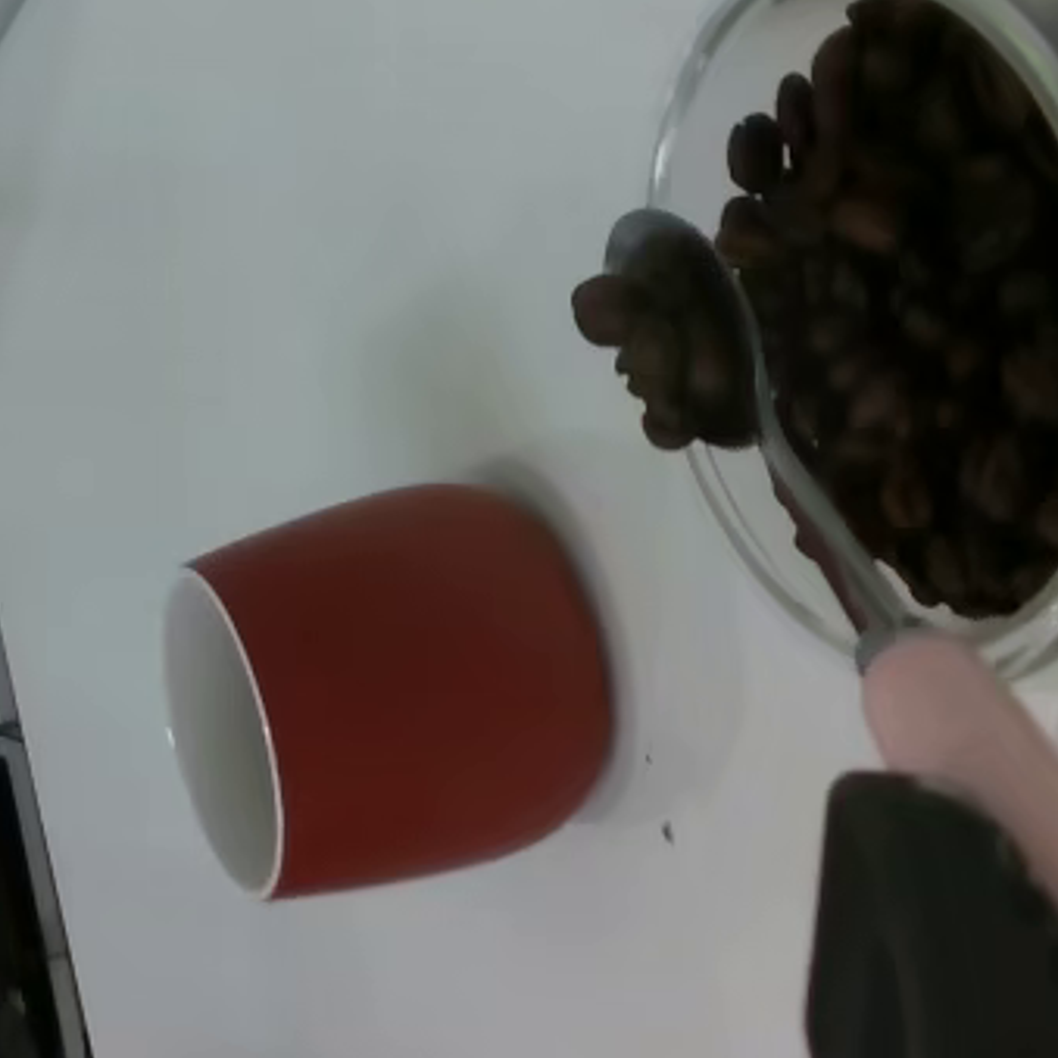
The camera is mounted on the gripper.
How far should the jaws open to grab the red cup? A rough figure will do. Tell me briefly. 110 millimeters or so.
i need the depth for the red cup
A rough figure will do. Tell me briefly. 420 millimeters from the camera.
